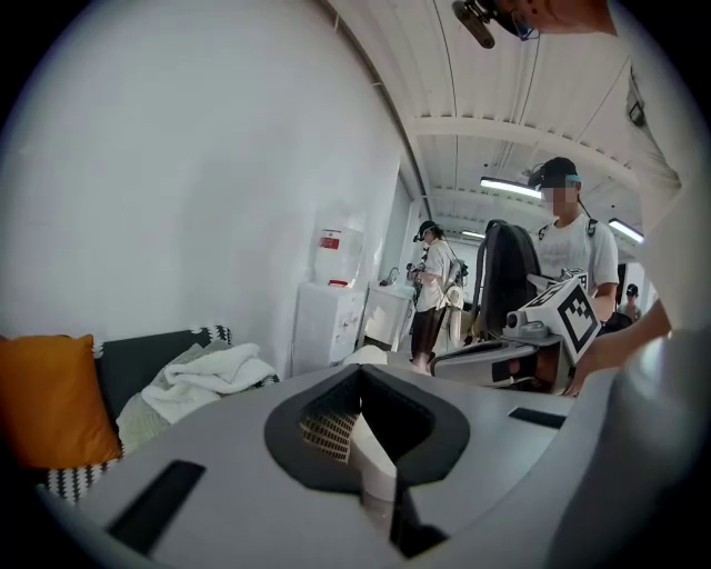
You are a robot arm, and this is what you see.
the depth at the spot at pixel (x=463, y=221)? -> 4.261 m
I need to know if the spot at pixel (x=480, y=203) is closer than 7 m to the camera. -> yep
